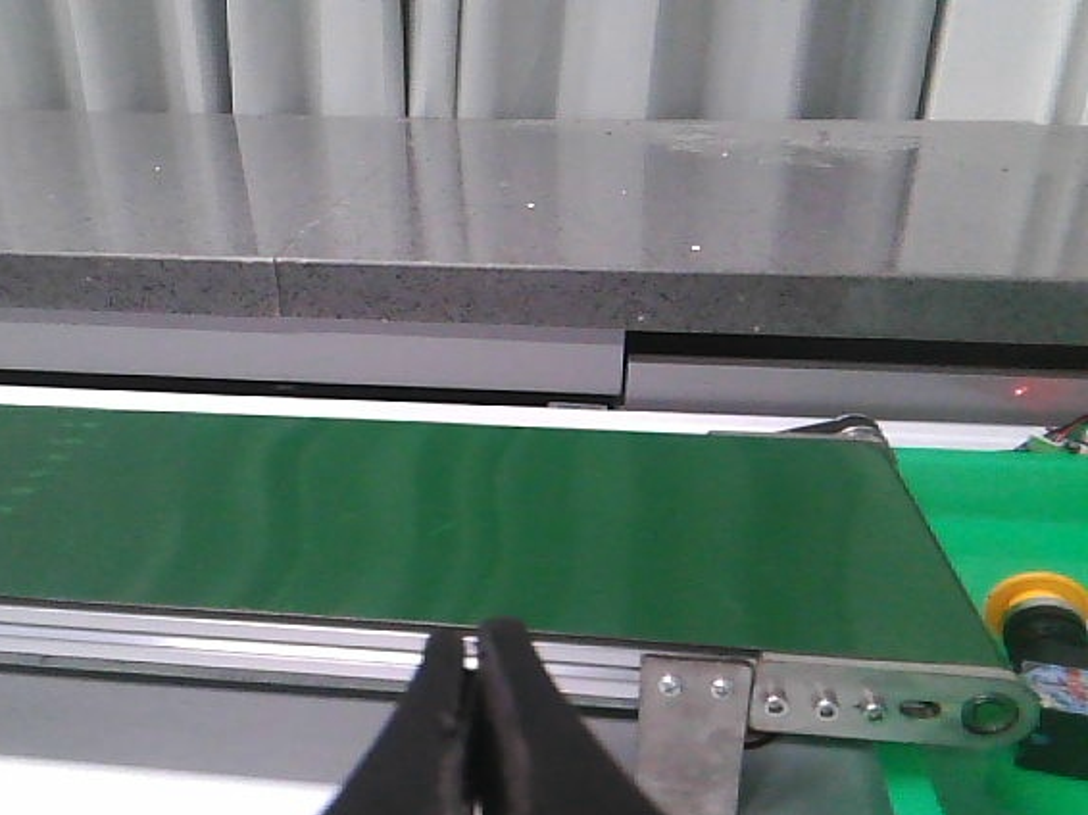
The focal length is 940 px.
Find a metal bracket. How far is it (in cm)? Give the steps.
Position in the image: (694, 735)
Edge pixels: (637, 735), (743, 744)
Apparent span = sqrt((743 - 637)^2 + (744 - 735)^2) = 106 px
Physical span: about 3.3 cm
Depth = focal length * physical span / apparent span = 940 * 3.3 / 106 = 29.3 cm
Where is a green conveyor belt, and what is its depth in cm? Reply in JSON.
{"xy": [437, 508], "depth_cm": 37.1}
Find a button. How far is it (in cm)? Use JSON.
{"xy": [1035, 616], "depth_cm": 36.9}
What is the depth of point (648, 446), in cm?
41.5
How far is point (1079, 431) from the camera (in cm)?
54.5
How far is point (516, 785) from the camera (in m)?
0.08
